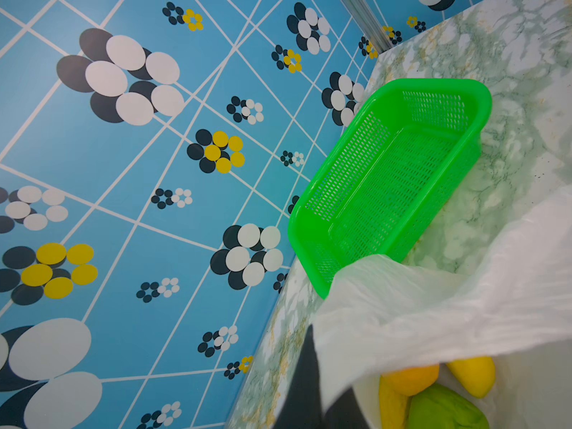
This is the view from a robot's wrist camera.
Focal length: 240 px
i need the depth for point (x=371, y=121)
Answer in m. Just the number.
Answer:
0.48
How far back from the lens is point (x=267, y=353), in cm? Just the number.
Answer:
57
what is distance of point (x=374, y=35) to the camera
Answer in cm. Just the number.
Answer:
70
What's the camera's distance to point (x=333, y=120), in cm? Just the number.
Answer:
69
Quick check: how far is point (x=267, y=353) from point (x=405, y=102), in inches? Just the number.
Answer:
23
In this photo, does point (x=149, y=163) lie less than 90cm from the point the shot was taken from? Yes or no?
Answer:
Yes
